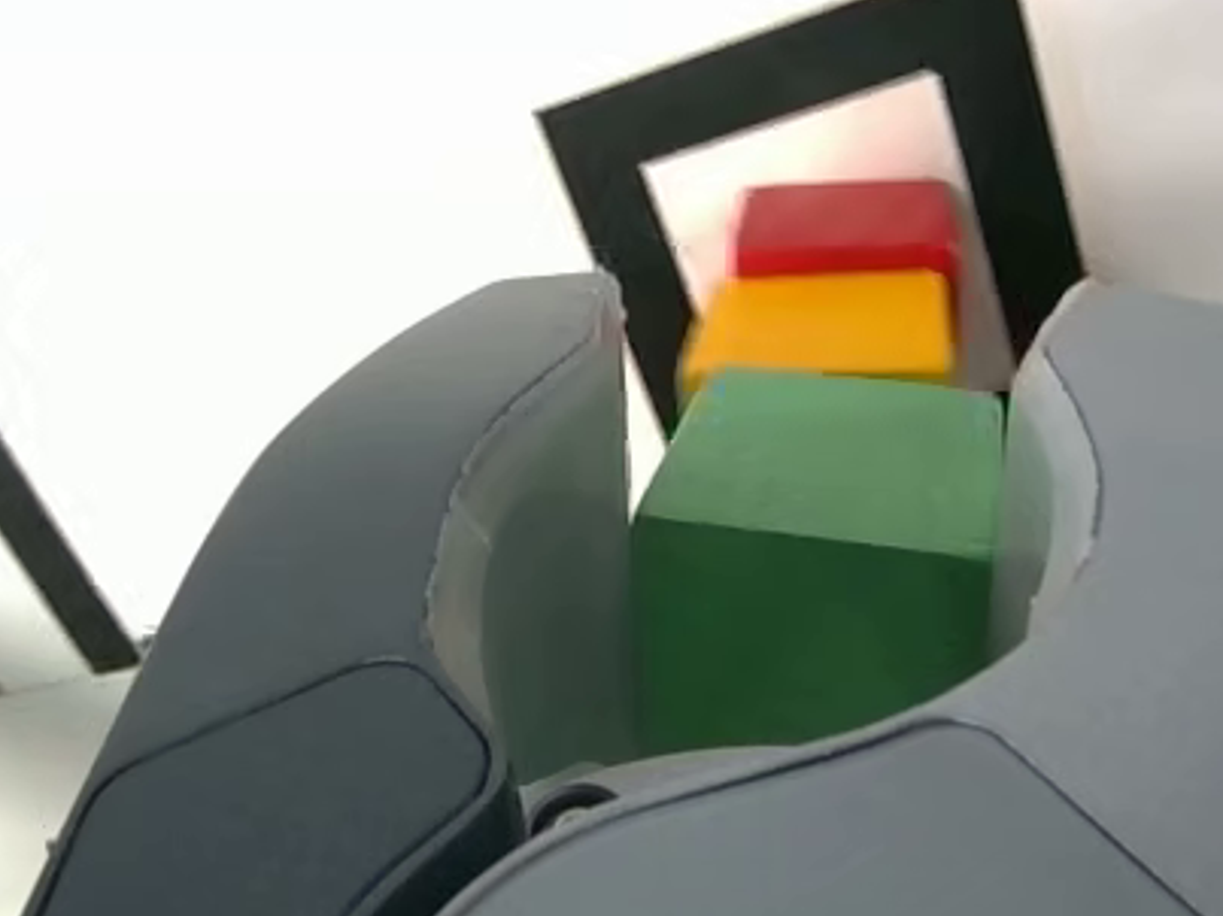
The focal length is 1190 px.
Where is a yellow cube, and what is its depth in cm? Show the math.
Position in the image: (781, 323)
Opposite edges: (685, 342), (952, 321)
Apparent size = √((952 − 685)² + (342 − 321)²) = 268 px
True size ≈ 4.3 cm
Depth = focal length × true size ÷ apparent size = 1190 × 4.3 ÷ 268 = 19.1 cm
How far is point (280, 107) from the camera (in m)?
0.256
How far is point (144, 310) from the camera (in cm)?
28.5
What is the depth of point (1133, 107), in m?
0.226
